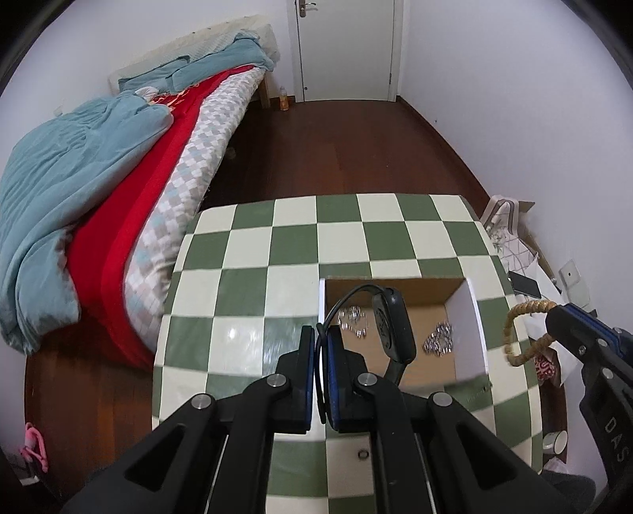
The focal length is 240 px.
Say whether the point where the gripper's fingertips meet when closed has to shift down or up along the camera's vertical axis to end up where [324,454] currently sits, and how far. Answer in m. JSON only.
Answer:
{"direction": "down", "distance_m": 0.181}

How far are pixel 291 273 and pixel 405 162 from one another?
1225 mm

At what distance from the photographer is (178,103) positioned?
35.86 inches

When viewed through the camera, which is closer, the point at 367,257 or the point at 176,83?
the point at 367,257

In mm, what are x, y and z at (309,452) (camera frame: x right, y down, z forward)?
(-10, 214, 223)

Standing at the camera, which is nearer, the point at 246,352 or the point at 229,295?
the point at 246,352

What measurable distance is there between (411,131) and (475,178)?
68.4cm

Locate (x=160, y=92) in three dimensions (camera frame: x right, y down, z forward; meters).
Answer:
(-1.192, -1.330, 1.172)

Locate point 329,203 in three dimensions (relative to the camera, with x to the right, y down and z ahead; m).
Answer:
(0.021, -0.120, 0.433)

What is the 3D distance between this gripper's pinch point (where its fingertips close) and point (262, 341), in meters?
0.20

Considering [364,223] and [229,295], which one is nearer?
[229,295]

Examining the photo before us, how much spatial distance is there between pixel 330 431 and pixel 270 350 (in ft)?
0.42

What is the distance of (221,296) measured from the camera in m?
0.34

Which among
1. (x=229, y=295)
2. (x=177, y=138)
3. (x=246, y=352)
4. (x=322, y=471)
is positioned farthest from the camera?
(x=177, y=138)

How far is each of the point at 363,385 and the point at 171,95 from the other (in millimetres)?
1866

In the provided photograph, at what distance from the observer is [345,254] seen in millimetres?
370

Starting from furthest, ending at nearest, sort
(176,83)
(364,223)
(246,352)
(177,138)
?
(176,83), (177,138), (364,223), (246,352)

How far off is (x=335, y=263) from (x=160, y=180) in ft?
1.53

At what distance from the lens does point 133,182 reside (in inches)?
17.94

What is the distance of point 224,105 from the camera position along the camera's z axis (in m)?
0.79

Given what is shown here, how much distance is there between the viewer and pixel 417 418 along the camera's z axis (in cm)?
5.9

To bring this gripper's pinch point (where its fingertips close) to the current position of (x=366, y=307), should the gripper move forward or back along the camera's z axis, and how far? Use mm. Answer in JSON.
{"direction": "forward", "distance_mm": 187}

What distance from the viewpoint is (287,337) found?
11.96 inches

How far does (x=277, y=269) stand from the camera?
1.180 feet

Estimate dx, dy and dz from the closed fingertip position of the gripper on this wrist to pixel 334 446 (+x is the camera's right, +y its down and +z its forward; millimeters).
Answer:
(19, 172, 96)

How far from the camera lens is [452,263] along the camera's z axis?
1.155 ft

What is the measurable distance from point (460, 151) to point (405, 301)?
4.413 ft
